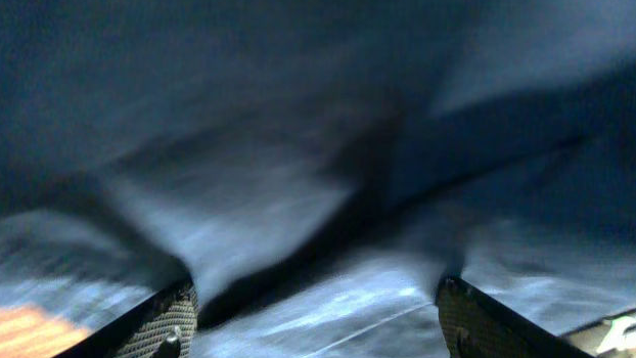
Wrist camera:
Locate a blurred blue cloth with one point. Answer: (294,147)
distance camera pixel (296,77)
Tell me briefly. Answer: Somewhere near 2.5 inches.
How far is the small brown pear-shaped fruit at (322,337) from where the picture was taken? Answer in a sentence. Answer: I'd need a view that shows the small brown pear-shaped fruit, and this one doesn't.
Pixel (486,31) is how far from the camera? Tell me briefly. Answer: Around 2.4 inches.
